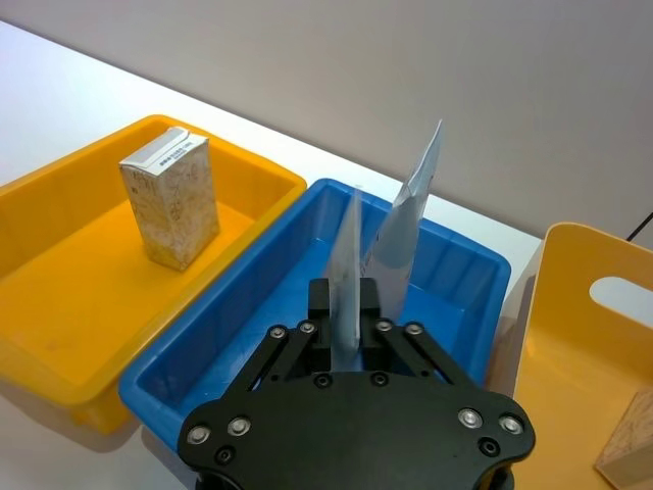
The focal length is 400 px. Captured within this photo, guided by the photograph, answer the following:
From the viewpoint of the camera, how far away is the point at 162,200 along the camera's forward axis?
0.925 feet

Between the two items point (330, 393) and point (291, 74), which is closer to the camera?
point (330, 393)

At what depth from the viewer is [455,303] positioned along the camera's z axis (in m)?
0.362

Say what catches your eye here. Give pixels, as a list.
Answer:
- pouches (345, 275)

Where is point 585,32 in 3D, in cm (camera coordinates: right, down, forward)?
(21.7, -17.9, 33.5)

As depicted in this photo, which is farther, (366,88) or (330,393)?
(366,88)

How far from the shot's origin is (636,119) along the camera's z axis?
36.3 centimetres

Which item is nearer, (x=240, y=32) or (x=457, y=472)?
(x=457, y=472)

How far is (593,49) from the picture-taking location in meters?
0.341

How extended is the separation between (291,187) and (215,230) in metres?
0.082

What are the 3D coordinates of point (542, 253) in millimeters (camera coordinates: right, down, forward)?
(141, 7, 262)

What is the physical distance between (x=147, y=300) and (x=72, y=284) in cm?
6.0

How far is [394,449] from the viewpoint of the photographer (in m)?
0.097

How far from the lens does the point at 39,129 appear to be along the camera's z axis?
45.4 centimetres

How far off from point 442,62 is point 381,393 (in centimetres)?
37.4

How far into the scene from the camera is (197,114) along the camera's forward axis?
52.1 centimetres

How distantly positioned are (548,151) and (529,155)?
1.8cm

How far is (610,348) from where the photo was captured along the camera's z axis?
0.330 metres
